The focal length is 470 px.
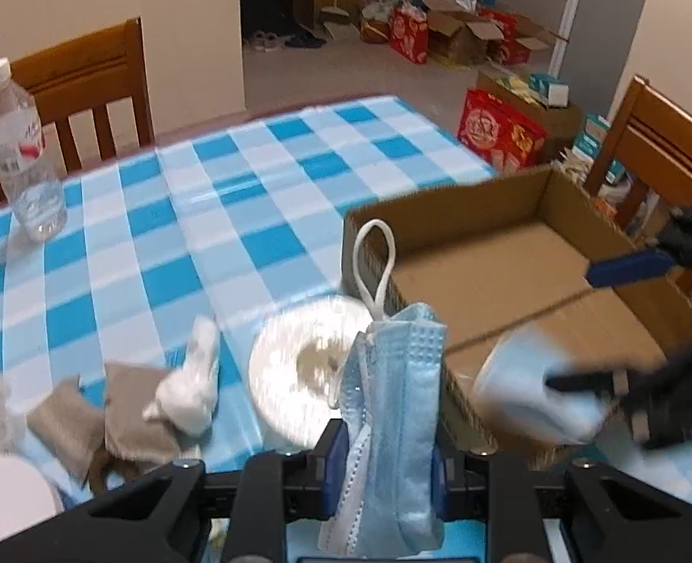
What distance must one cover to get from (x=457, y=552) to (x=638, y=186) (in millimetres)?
710

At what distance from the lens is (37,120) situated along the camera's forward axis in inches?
16.42

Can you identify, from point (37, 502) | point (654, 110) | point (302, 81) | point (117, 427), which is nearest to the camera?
point (37, 502)

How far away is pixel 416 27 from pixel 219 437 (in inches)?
126.76

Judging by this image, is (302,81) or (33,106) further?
(302,81)

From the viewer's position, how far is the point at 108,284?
0.443m

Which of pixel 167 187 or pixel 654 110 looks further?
pixel 654 110

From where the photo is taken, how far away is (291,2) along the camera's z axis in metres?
3.586

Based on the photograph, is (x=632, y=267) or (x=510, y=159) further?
(x=510, y=159)

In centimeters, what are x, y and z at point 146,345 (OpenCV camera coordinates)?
(-18.1, 5.5, 39.4)

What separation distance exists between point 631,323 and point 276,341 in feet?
1.157

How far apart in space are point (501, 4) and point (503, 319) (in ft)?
16.155

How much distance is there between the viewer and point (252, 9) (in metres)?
3.479

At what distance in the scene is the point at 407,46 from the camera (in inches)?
120.18

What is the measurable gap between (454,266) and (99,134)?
79.2 cm

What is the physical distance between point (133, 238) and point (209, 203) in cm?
9.9

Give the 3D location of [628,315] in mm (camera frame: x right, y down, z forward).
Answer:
(286, 30, 413)

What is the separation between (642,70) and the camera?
4.711 ft

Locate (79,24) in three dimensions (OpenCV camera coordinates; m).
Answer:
(-1.140, -1.095, 1.516)

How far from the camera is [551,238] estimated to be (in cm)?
49.1

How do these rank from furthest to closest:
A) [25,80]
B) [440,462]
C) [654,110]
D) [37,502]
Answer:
[25,80]
[654,110]
[37,502]
[440,462]

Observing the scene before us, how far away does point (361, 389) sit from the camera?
0.478 ft

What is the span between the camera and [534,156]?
1.743m
